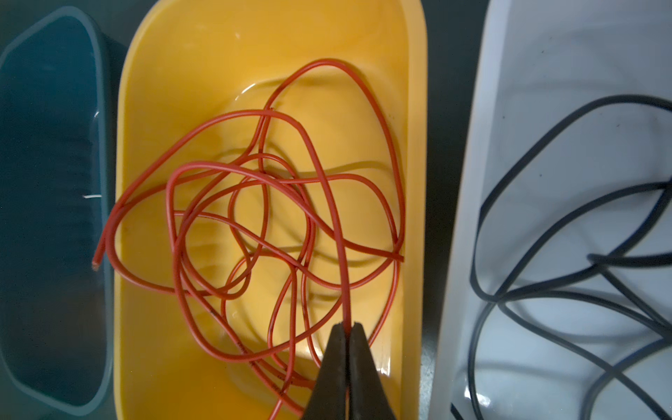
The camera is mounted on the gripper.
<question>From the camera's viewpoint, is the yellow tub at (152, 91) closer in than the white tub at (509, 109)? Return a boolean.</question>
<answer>false</answer>
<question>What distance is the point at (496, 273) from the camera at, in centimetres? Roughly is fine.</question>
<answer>Roughly 12 cm from the viewpoint.</answer>
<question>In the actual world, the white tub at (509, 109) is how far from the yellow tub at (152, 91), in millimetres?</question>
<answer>I'd say 202 mm.</answer>
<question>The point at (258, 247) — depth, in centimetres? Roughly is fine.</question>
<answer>Looks like 17 cm.</answer>
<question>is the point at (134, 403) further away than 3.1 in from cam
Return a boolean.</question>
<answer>true</answer>
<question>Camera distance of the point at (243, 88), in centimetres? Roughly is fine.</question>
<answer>Depth: 18 cm.</answer>
